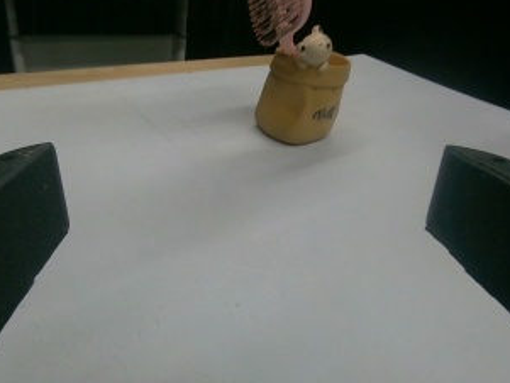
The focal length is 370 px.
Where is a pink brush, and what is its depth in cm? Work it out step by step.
Position in the image: (266, 5)
Edge pixels: (251, 16), (307, 16)
Size in the image = 307 - 251 = 56 px
Physical size ≈ 4.8 cm
Depth = focal length · physical size / size in the image = 370 · 4.8 / 56 = 31.7 cm
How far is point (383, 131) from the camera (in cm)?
42.6
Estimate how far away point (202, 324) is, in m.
0.183
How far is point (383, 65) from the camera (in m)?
0.683
